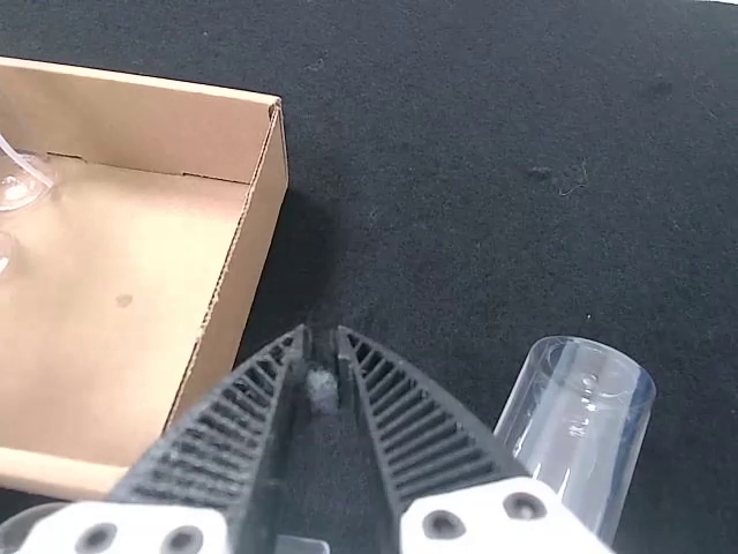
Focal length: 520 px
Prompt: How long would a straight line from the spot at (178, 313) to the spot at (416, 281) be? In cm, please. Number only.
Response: 10.2

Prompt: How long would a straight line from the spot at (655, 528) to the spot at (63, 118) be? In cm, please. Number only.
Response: 28.6

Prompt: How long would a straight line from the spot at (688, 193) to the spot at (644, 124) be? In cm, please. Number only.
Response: 4.9

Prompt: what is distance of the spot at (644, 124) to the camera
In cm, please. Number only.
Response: 28.5

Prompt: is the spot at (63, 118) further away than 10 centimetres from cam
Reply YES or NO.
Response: YES

